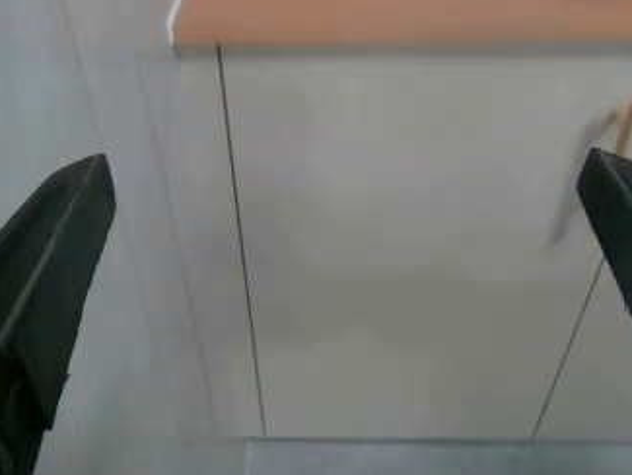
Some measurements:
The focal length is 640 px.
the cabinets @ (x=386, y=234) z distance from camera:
24.7 inches
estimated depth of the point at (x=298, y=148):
21.6 inches
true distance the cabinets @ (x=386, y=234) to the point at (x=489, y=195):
4.2 inches
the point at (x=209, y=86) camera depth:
20.1 inches
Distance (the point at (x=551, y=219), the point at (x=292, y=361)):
14.2 inches
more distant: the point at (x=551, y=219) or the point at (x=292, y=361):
the point at (x=292, y=361)
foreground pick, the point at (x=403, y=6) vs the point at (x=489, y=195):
the point at (x=403, y=6)
